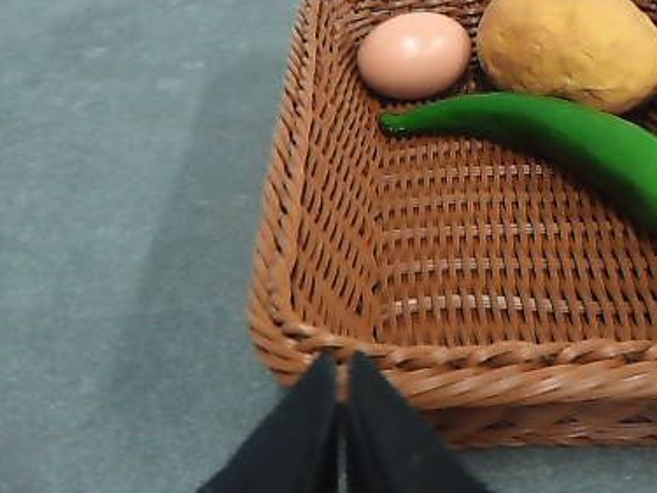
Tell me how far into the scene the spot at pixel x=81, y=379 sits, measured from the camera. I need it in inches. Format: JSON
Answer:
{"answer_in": 11.3}
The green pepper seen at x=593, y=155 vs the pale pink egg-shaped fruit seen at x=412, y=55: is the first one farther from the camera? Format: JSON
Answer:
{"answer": false}
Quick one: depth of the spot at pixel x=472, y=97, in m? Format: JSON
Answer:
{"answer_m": 0.367}
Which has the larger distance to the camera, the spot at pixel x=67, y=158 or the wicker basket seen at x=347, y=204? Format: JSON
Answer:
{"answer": "spot at pixel x=67, y=158"}
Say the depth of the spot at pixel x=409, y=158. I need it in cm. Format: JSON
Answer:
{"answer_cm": 36.8}
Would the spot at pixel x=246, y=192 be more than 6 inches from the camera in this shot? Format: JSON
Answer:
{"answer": true}
